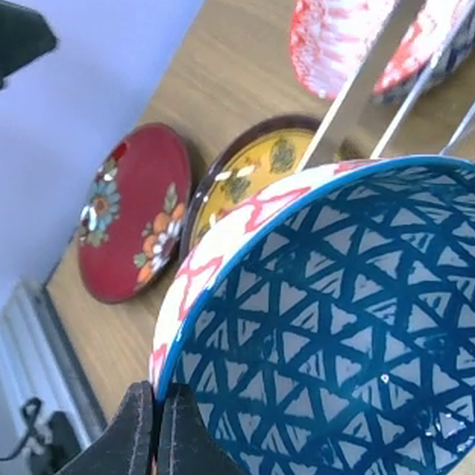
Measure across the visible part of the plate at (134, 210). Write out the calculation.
True span ~ 15.6 cm
Edges: (112, 302), (155, 123)
Apparent span = sqrt((155 - 112)**2 + (302 - 123)**2) = 184 px
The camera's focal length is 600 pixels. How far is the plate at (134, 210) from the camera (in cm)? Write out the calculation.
Depth = focal length * true span / apparent span = 600 * 15.6 / 184 = 50.9 cm
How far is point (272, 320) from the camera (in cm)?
18.5
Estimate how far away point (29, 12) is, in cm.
20.9
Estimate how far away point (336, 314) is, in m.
0.192
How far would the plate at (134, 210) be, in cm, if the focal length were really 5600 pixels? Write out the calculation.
Depth = focal length * true span / apparent span = 5600 * 15.6 / 184 = 474.8 cm
